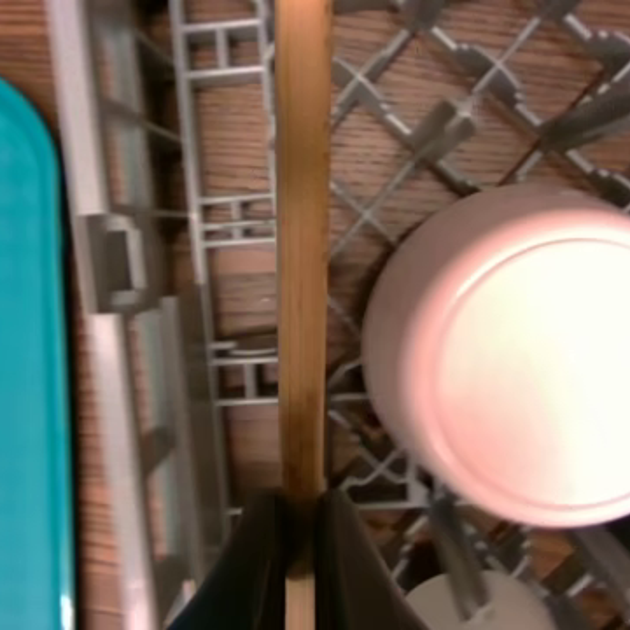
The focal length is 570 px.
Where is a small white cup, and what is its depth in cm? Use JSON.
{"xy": [550, 331], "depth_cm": 16.4}
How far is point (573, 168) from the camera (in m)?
0.242
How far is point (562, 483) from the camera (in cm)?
17.2
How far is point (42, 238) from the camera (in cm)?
26.7
